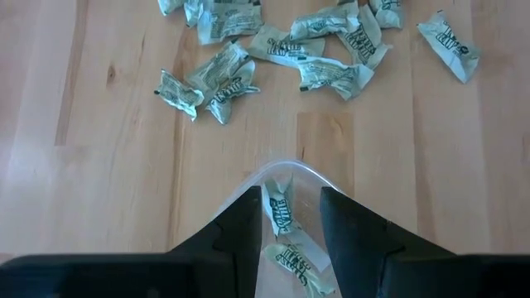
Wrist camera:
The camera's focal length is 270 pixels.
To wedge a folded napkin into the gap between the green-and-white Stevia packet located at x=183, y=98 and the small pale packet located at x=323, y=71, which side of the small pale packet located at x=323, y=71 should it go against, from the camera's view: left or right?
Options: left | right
left
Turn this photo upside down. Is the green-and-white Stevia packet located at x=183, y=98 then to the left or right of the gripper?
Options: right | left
right
